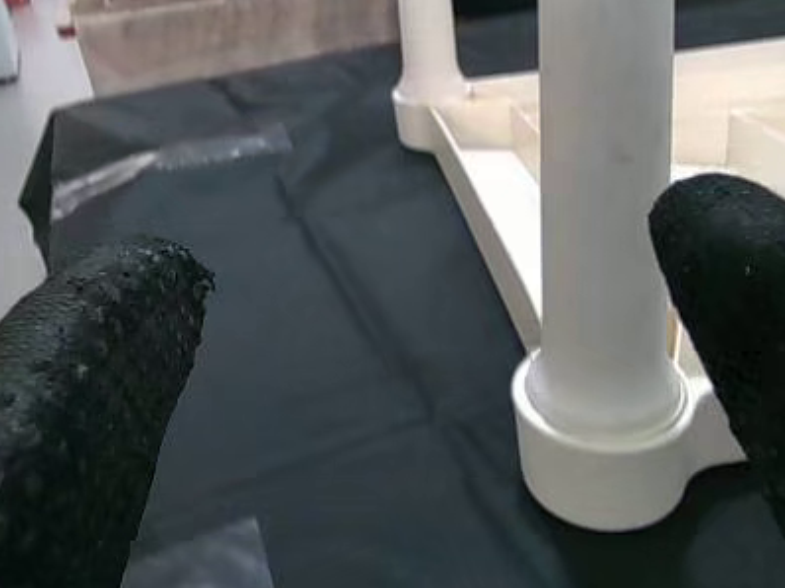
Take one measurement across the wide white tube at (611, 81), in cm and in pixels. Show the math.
Real size ≈ 3.2 cm
Endpoints: (541, 81), (671, 81)
Size in the image = 671 - 541 = 130 px
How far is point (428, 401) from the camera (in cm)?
29.7
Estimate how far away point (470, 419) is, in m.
0.287
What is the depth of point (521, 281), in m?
0.324
